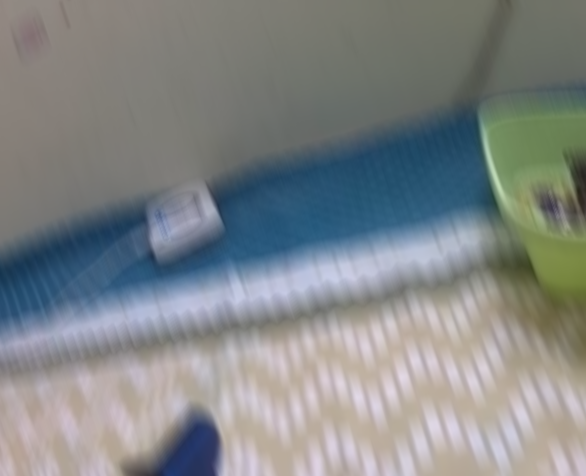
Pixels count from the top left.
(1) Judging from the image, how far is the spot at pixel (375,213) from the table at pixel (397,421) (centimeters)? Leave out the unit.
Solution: 17.1
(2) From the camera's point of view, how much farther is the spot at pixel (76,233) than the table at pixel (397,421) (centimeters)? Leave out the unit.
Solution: 25.3
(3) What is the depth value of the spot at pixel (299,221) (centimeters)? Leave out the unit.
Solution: 32.1
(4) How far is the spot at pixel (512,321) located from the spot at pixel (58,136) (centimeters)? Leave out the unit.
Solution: 39.8
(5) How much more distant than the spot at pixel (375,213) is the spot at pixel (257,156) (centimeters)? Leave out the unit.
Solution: 9.6
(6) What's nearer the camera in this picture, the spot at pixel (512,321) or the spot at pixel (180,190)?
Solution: spot at pixel (512,321)
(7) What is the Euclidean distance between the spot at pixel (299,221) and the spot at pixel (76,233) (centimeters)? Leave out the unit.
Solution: 24.3
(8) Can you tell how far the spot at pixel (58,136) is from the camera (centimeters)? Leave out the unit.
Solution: 37.6
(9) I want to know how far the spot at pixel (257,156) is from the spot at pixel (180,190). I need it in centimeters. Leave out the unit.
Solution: 7.9
